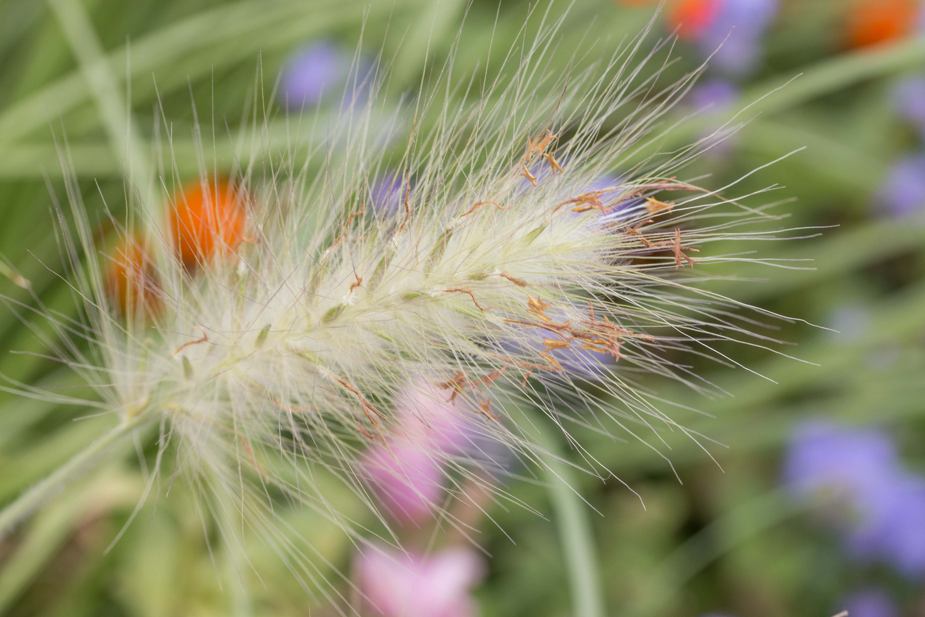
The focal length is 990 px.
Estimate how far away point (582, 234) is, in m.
0.134
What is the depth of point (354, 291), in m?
0.139
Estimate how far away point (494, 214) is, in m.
0.140
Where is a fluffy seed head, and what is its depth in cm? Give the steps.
Location: (414, 287)
Edges: (87, 381), (759, 209)
Size in the image = sqrt((759 - 87)^2 + (381 - 209)^2) = 694 px
True size: about 10.3 cm
Distance from the camera = focal length * true size / size in the image = 990 * 10.3 / 694 = 14.7 cm
